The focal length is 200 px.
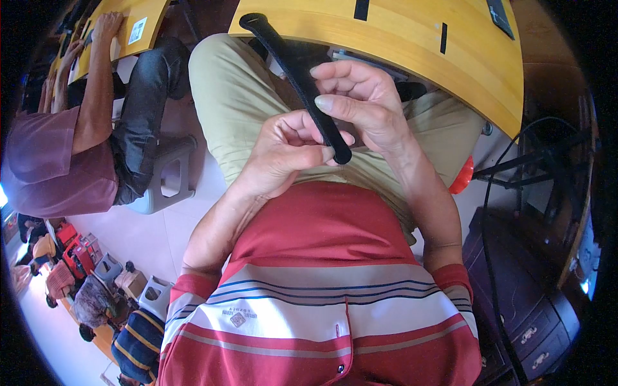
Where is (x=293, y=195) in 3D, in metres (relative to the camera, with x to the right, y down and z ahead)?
(-0.016, -0.001, 0.304)

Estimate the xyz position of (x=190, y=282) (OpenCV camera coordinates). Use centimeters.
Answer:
(-18.1, 13.7, 25.6)

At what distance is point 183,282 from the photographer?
254 millimetres

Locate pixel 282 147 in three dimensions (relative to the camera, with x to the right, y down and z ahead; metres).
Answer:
(-0.023, -0.050, 0.201)

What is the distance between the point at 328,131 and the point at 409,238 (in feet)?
0.922

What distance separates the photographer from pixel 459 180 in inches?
29.87

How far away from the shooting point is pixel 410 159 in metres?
0.215

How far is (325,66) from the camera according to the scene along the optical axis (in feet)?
0.525

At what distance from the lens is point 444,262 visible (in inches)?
10.35

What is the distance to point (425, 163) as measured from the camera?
0.218 m

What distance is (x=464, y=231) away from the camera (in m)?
0.911

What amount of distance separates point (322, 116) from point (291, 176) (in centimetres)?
9.4

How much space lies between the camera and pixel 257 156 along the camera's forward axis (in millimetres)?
216

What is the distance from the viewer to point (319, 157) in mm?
192

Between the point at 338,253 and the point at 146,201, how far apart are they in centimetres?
70.6
